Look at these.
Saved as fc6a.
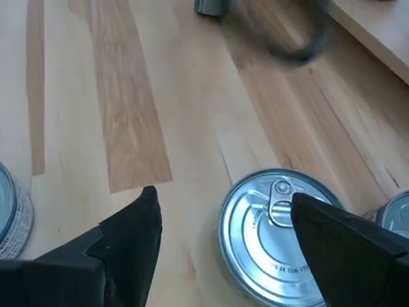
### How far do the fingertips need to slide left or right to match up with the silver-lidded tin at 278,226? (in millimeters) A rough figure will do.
Right 34 mm

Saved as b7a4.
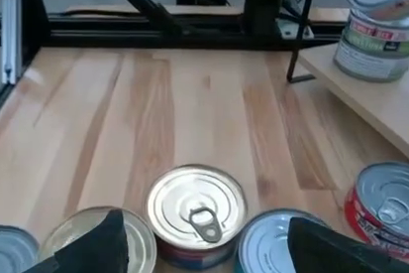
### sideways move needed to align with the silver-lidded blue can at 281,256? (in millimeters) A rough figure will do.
Right 66 mm

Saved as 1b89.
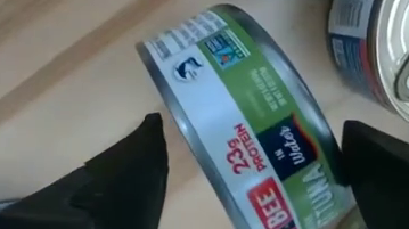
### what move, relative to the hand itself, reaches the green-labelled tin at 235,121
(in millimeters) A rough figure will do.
Left 7 mm / up 13 mm / back 16 mm

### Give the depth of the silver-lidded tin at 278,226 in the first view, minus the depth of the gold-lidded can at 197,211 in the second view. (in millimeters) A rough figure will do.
-93 mm

